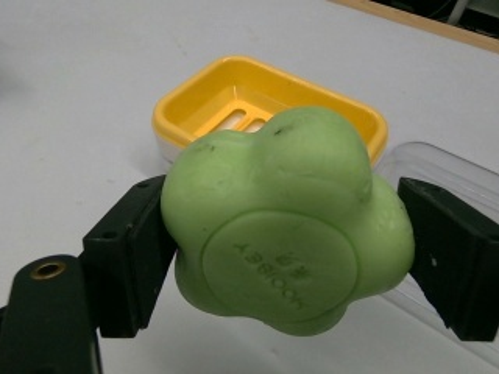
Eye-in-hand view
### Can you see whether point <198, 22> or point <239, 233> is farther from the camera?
point <198, 22>

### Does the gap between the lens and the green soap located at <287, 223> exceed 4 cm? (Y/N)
Y

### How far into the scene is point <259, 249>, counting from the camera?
7.2 cm

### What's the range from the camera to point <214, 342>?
16.0 cm

